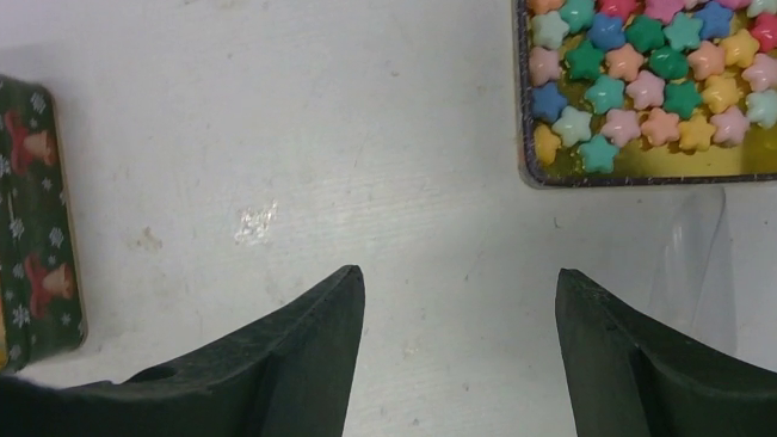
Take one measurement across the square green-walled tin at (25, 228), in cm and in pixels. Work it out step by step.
True size: about 16.0 cm
Endpoints: (25, 82), (25, 364)
Apparent size = 364 - 82 = 282 px
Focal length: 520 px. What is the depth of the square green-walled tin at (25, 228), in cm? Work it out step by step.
Depth = focal length * true size / apparent size = 520 * 16.0 / 282 = 29.5 cm
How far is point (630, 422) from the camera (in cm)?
8.1
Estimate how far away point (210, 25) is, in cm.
32.3
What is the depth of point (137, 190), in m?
0.321
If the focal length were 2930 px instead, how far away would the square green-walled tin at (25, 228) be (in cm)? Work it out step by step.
Depth = focal length * true size / apparent size = 2930 * 16.0 / 282 = 166.2 cm
